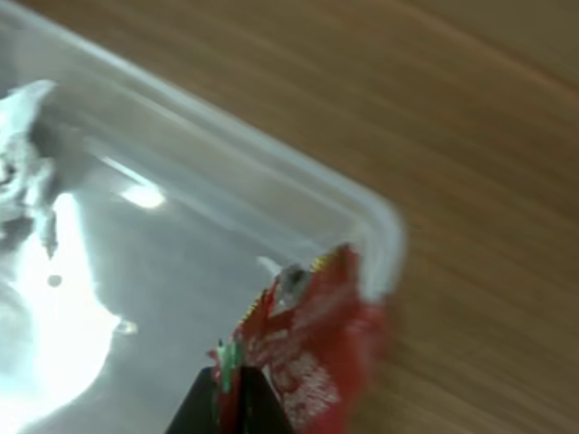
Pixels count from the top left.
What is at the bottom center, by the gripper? A crumpled red wrapper
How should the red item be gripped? Pinch it gently; it's thin and flexible
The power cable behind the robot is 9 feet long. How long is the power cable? The power cable is 9 feet long.
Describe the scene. A clear plastic container sits on a brown wood-grain surface, with bright reflections on its base. A dark gripper is at the bottom beside a crumpled red wrapper with white and yellow markings. A shiny silvery, crumpled item lies at the left.
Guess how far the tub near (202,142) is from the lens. It's about 24.0 centimeters away.
